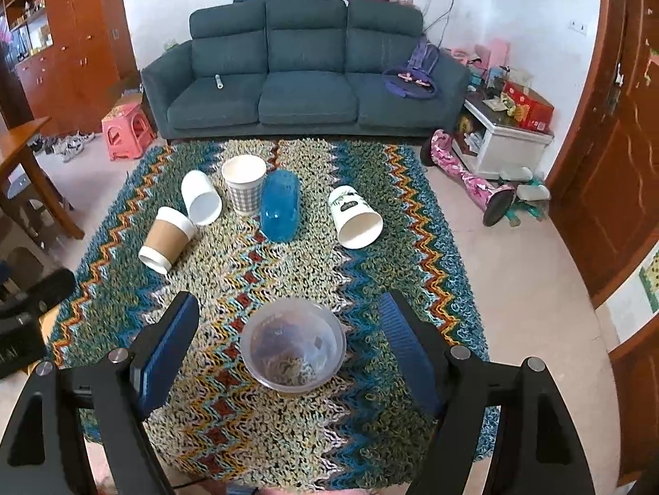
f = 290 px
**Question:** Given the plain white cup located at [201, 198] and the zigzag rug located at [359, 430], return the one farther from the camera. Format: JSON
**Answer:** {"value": "plain white cup"}

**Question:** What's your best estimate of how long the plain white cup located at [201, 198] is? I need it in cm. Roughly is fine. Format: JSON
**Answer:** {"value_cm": 10}

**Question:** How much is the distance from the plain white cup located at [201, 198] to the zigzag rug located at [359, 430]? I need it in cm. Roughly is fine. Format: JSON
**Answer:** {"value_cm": 40}

